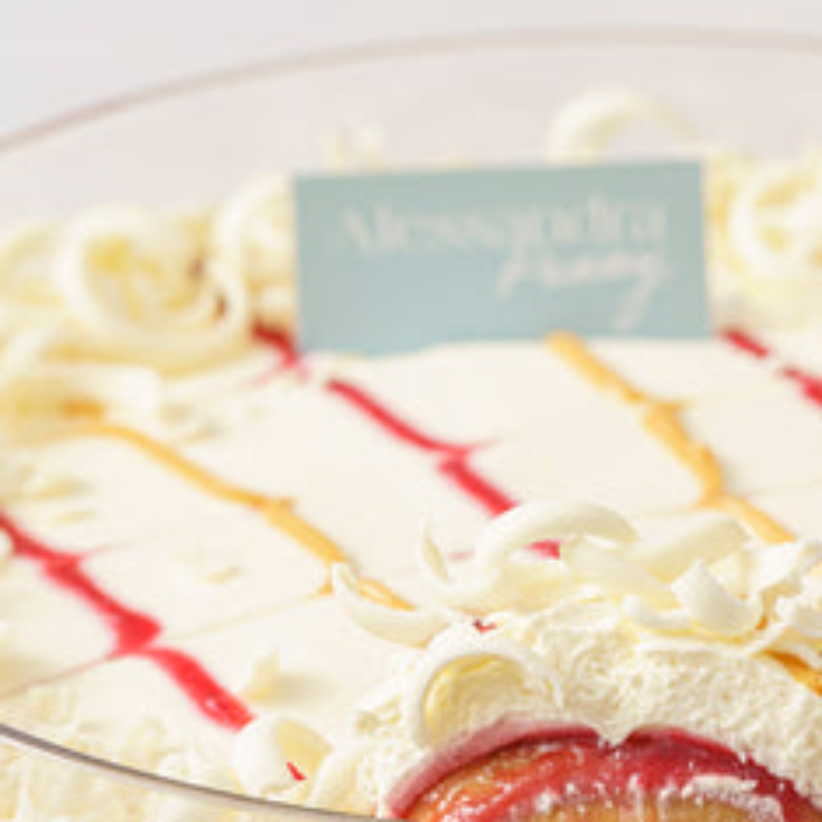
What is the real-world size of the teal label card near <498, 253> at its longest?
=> It's 67 mm long.
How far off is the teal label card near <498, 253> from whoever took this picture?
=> About 738 mm.
